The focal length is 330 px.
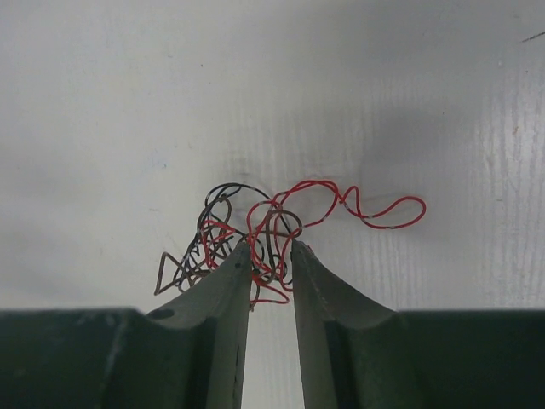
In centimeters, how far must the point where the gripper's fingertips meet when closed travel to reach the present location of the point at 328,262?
5.8

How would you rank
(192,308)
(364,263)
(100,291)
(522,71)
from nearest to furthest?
(192,308) < (522,71) < (364,263) < (100,291)

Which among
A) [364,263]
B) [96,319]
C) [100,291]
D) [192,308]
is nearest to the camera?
[96,319]

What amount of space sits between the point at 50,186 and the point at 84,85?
0.353 ft

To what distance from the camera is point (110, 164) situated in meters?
0.26

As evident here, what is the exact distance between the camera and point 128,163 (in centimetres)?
24.6

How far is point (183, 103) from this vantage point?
0.686 ft

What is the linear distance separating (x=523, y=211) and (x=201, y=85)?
0.591 ft

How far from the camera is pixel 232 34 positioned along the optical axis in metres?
0.18

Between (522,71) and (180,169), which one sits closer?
(522,71)

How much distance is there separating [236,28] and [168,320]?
0.17 m

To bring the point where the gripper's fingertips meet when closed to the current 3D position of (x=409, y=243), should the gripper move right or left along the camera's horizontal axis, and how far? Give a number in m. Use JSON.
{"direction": "right", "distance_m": 0.072}

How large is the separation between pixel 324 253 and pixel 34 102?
270mm

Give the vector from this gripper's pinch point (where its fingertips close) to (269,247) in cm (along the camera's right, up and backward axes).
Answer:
(-0.1, -0.6, -5.4)

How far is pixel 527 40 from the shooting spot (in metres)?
0.13

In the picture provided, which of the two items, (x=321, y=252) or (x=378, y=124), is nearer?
(x=378, y=124)

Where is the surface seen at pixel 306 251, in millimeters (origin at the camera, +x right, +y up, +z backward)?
(13, -16, -127)

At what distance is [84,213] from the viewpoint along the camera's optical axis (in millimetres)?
285

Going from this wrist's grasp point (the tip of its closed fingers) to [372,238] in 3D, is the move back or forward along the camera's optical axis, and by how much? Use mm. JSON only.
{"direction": "forward", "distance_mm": 30}

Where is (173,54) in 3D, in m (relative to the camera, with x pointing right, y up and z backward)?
(-0.062, 0.095, -0.203)

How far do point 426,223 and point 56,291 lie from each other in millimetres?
361

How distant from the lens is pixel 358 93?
16.2 cm

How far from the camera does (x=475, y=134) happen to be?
0.14 metres

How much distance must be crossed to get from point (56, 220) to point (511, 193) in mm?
349

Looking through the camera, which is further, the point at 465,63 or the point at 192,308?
the point at 465,63

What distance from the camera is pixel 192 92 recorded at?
0.20 meters

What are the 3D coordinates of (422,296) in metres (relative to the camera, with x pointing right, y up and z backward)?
(0.079, -0.047, -0.176)
